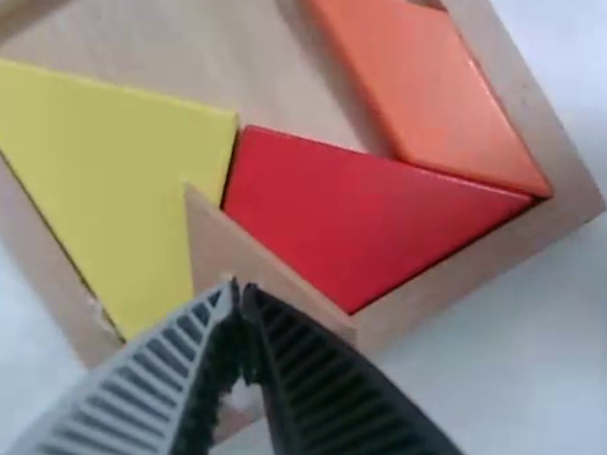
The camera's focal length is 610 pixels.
Distance, the red triangle at [363, 214] to the orange parallelogram at [417, 87], in cm? Tell me briefly.
About 3.1 centimetres.
Has the red triangle at [363, 214] got more than 10 centimetres of space between it and the camera? Write 1 for yes and 0 for no.
1
Using depth, how far is the spot at [16, 251] from the yellow triangle at [100, 159], in cm? Tell me briefly.
Straight line: 2.8 centimetres.
Report the depth value at the spot at [23, 356]. Give it in cm. Tell me briefly.
14.5 centimetres from the camera.
Estimate, in the real 3D scene, the distance from the spot at [300, 16] to the spot at [168, 176]. Give it in cm. Tell me briefly.
~4.8 centimetres
If I'm looking through this camera, how far away is the spot at [16, 251], in cm? Tell me briefly.
13.5 centimetres from the camera.
Checking: how far is the spot at [300, 16] from my camera right now, in cm? Tell me briefly.
Somewhere near 14.1 centimetres.
